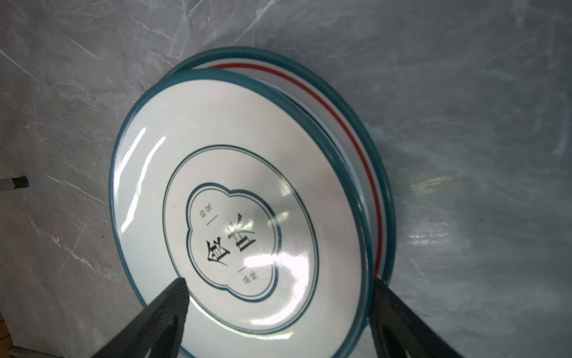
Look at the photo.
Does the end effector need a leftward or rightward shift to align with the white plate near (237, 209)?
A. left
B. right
A
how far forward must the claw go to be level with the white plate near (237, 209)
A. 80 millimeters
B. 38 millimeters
B
